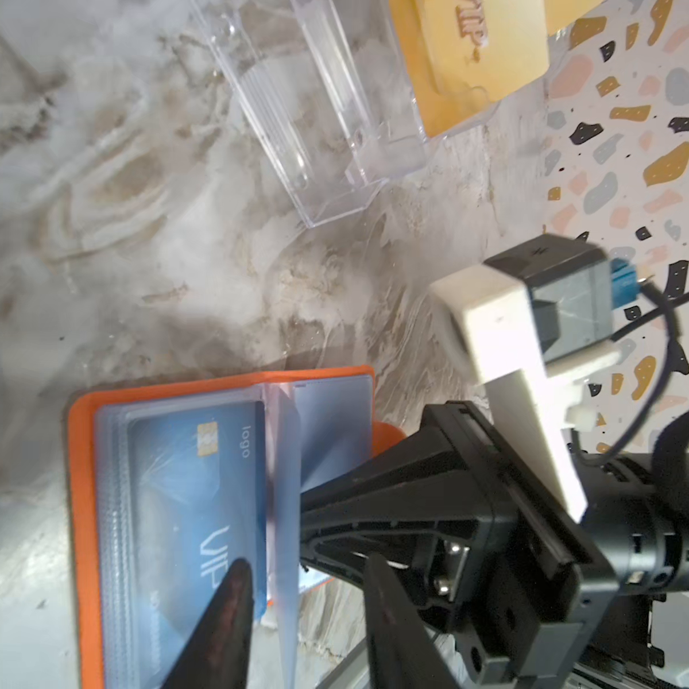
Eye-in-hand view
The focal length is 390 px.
Looking at the image, how far left or right of the fingertips is the blue VIP credit card at (198, 451)? Tell me briefly.
Something like 38 millimetres left.
Would the gripper still be short of the blue VIP credit card at (198, 451) after advancing 90 millimetres in the direction it points?
No
